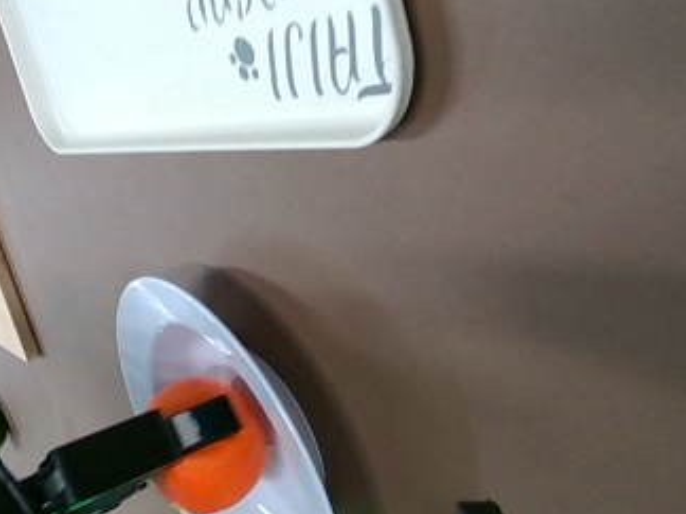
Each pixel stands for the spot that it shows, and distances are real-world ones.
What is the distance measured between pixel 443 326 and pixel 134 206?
0.856ft

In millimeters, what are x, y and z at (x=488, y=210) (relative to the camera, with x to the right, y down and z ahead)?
(48, -16, 278)

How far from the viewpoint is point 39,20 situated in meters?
0.505

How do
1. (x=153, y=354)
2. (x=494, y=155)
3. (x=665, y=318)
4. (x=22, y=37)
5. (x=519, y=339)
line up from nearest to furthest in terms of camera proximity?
(x=665, y=318), (x=494, y=155), (x=519, y=339), (x=153, y=354), (x=22, y=37)

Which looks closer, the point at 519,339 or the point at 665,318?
the point at 665,318

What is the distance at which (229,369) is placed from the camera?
1.505 feet

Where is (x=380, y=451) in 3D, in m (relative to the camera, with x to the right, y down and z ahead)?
(0.016, 0.091, 0.391)

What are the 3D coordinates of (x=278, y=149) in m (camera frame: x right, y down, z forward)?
(-0.029, -0.048, 0.360)

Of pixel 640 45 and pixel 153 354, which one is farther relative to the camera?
pixel 153 354

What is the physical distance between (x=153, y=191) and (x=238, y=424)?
0.145 m

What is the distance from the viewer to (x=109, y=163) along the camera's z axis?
0.518 m

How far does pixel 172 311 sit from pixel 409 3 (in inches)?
9.35

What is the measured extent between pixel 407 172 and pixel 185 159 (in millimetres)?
171

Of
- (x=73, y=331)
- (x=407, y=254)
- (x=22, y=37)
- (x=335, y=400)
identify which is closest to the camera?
(x=407, y=254)

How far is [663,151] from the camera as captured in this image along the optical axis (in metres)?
0.221

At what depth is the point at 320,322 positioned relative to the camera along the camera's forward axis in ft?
1.272

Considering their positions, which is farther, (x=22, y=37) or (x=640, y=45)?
(x=22, y=37)

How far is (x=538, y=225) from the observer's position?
0.263 meters

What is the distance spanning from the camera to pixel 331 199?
0.345 metres

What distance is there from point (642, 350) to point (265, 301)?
0.699 ft

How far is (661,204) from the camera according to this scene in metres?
0.227

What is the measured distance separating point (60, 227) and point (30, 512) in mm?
309

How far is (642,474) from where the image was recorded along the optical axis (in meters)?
0.271
